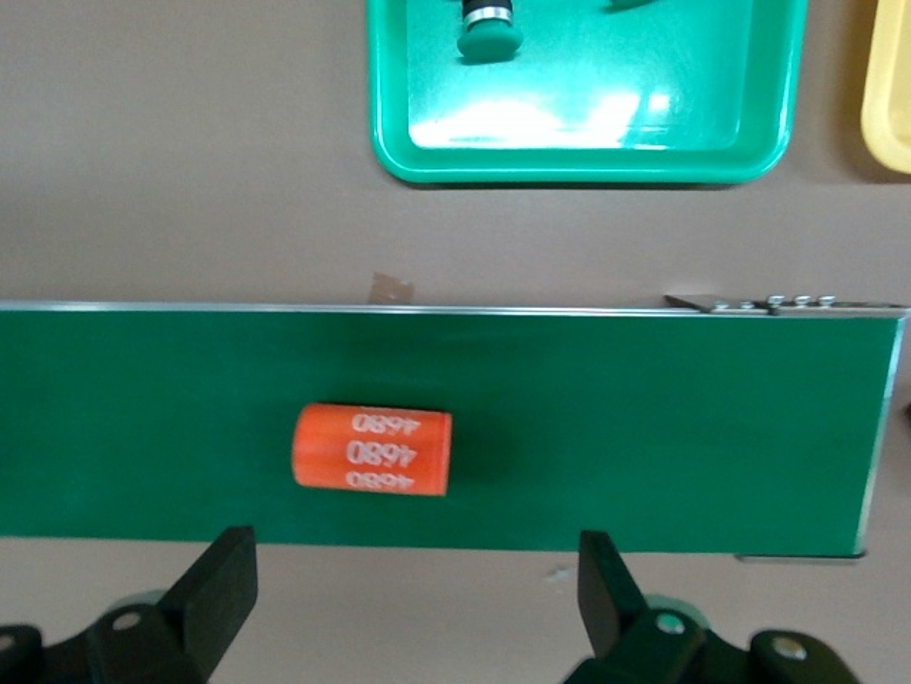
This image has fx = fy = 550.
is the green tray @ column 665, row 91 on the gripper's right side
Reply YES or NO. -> YES
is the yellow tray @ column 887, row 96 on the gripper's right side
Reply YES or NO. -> YES
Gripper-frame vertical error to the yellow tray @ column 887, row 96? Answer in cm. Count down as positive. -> -18.5
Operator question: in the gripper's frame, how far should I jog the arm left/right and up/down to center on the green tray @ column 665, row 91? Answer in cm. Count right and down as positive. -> 14.3, -19.7
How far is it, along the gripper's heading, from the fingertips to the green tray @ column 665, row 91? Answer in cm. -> 20.3
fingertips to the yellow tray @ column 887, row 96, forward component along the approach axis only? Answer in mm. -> 173
